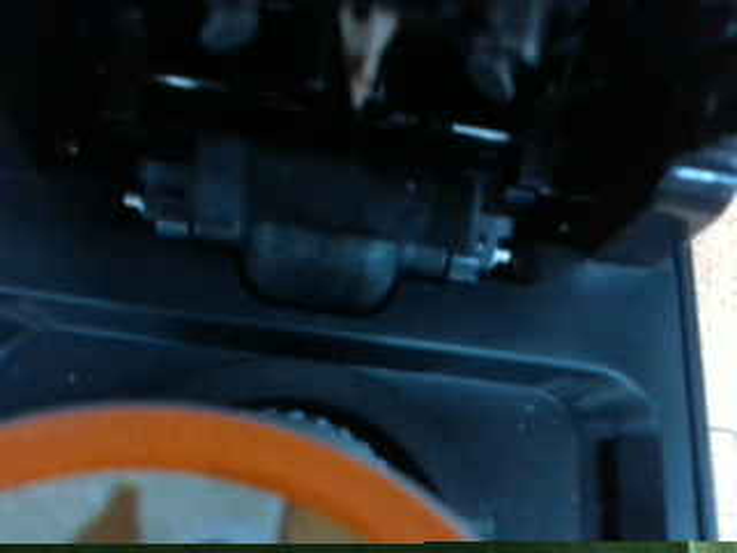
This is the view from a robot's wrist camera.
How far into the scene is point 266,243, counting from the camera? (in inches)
The distance between the lens and point 266,243 is 4 in.
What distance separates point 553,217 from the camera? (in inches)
The camera sees point 553,217 at a depth of 5 in.
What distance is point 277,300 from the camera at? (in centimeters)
The camera sees point 277,300 at a depth of 10 cm.
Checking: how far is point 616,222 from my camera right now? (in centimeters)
The distance between the lens and point 616,222 is 10 cm.
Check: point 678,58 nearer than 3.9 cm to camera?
No
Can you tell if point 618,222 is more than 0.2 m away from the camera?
No
